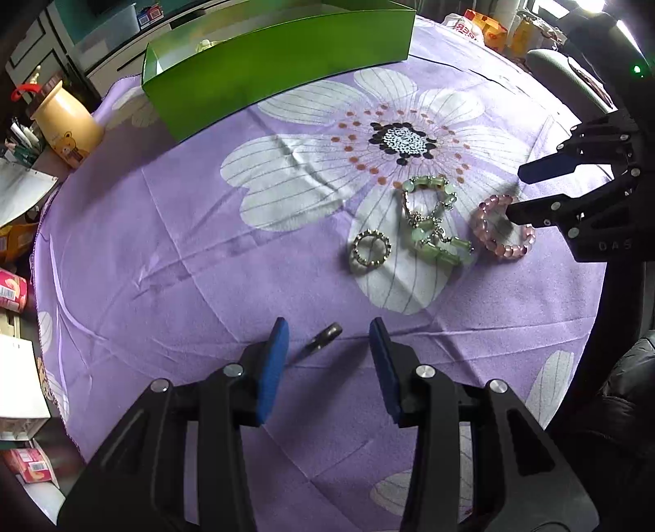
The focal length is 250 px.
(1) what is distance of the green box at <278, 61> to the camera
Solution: Depth: 16.4 cm.
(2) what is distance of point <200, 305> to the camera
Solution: Depth: 13.4 cm.
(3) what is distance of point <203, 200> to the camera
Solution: Depth: 15.8 cm.
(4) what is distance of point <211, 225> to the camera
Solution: Depth: 15.1 cm.
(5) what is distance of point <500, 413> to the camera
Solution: Depth: 5.0 cm.
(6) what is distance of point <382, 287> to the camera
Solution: Depth: 13.7 cm.
